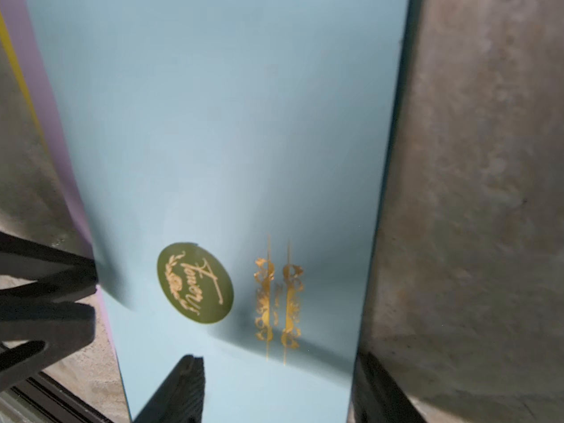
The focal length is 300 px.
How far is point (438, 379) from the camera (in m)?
0.092
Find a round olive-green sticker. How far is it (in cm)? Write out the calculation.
Location: (194, 279)
Opposite edges: (162, 250), (226, 314)
Size in pixels = sqrt((226 - 162)**2 + (314 - 250)**2) = 91 px
Real size ~ 3.3 cm
Distance = focal length * real size / size in pixels = 300 * 3.3 / 91 = 10.9 cm
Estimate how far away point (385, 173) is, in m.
0.076
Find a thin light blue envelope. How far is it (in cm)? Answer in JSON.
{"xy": [221, 48], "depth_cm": 7.7}
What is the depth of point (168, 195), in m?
0.100
